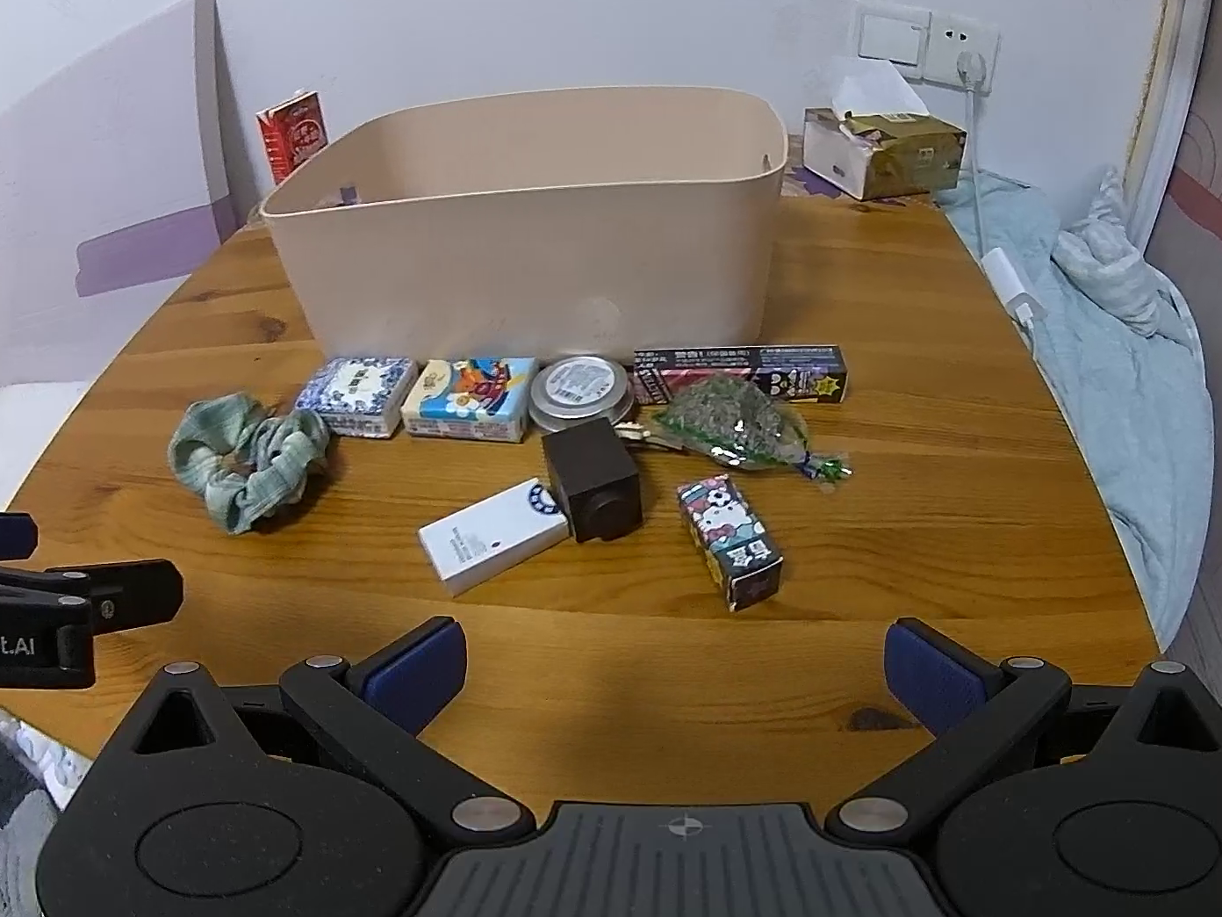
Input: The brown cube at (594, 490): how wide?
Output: 0.037m
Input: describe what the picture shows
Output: A gripper's view of a wooden table with a large beige bin at the back and small items in front of it, including a scrunchie, small packs, boxes and a round tin.
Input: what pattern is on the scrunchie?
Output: It has a light plaid pattern on green fabric.
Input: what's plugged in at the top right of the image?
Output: a white plug with a cable
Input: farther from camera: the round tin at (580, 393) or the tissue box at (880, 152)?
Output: the tissue box
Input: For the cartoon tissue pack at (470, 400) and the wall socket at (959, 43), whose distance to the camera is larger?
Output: the wall socket
